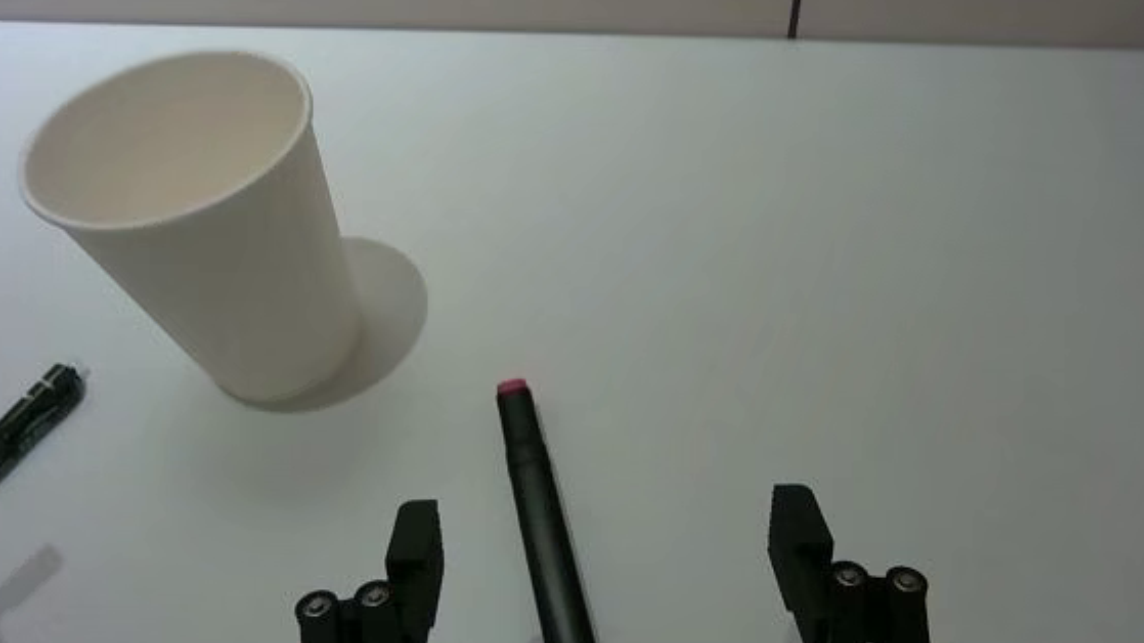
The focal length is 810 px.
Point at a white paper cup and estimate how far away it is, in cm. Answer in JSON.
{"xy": [201, 228], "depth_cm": 22.8}
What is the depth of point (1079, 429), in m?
0.29
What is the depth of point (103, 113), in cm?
26.9
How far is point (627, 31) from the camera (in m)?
0.47
